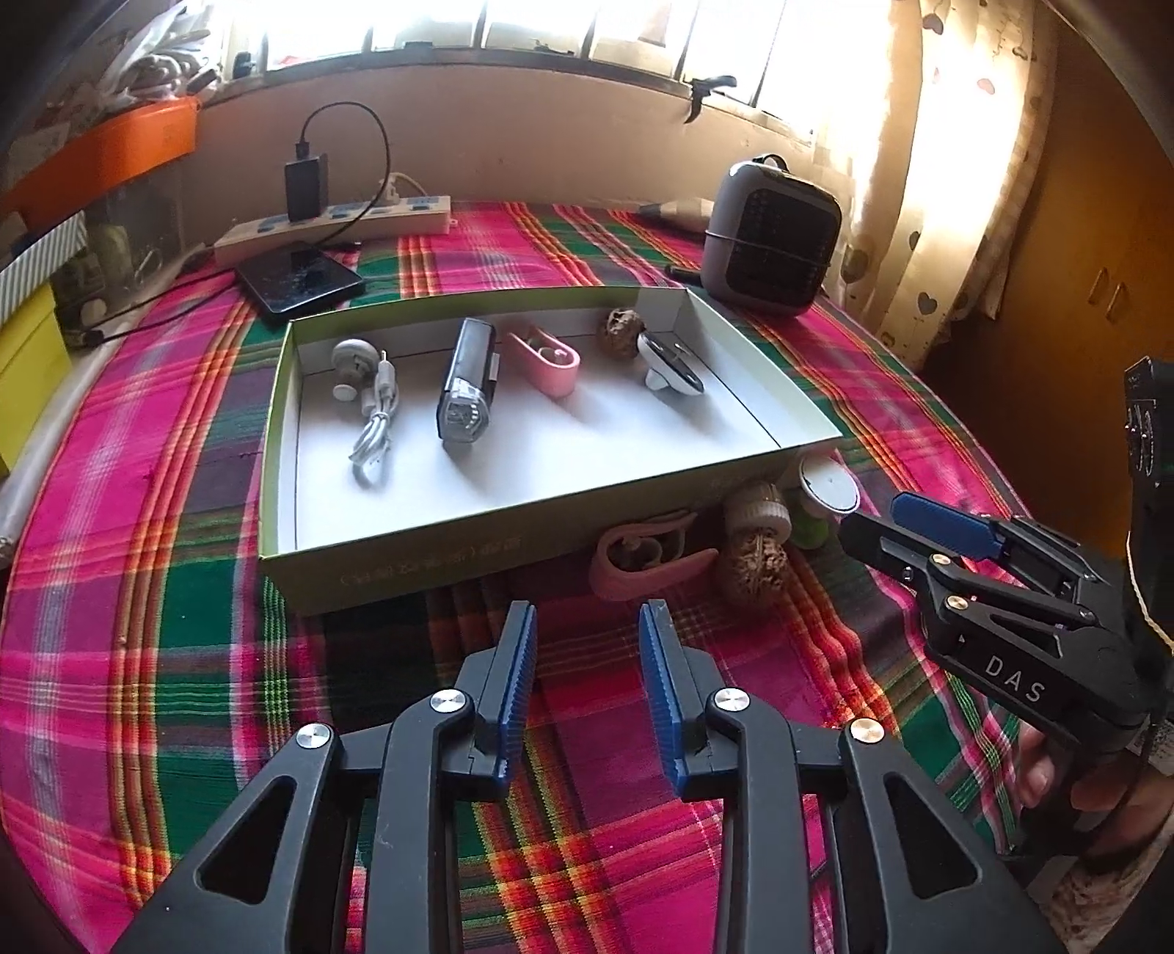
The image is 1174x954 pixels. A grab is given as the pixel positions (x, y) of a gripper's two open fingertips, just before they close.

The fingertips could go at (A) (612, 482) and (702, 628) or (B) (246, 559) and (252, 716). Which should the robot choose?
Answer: A

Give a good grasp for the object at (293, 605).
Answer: [[543, 627], [593, 478]]

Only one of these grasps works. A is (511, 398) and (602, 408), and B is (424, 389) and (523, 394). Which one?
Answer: B

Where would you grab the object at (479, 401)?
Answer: [[430, 387], [519, 396]]

